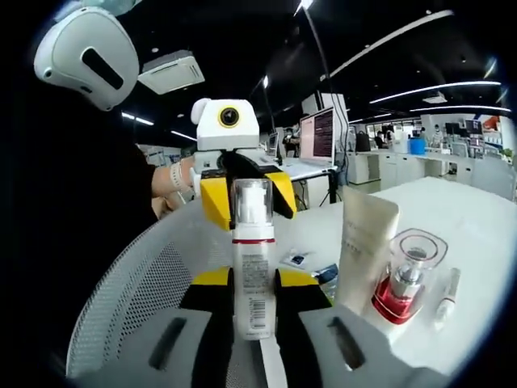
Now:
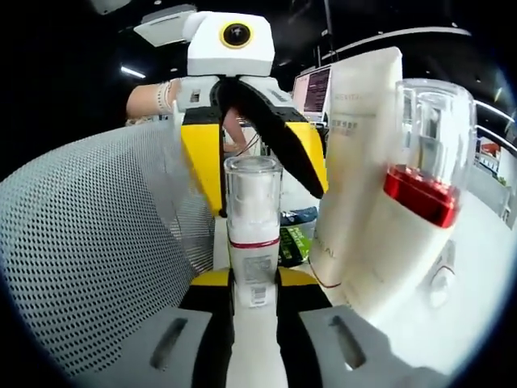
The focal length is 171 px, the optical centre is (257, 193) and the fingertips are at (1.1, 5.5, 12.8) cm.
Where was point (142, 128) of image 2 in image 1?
[174, 216]
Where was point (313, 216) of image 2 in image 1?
[334, 273]
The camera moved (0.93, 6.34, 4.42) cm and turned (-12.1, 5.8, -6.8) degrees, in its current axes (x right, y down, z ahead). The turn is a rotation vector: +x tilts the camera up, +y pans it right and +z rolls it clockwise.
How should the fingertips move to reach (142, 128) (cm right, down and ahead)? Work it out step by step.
In image 1: (174, 216)
Lens distortion: too large to triangulate
Depth ≈ 19.5 cm
Right of the camera ≈ -16.9 cm
Down from the camera ≈ -9.5 cm
From the fingertips = (right, down, depth) - fingertips = (-16.9, -9.5, 19.5) - (1.1, 5.5, 12.8) = (-18.0, -15.0, 6.7) cm
Would closing now pinch that exact spot? no
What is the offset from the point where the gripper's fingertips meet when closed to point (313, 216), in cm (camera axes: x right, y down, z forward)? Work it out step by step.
In image 1: (334, 273)
Lens distortion: too large to triangulate
Depth ≈ 24.8 cm
Right of the camera ≈ 8.4 cm
Down from the camera ≈ 3.5 cm
From the fingertips = (right, down, depth) - fingertips = (8.4, 3.5, 24.8) - (1.1, 5.5, 12.8) = (7.3, -2.0, 12.0) cm
Would closing now pinch that exact spot? no
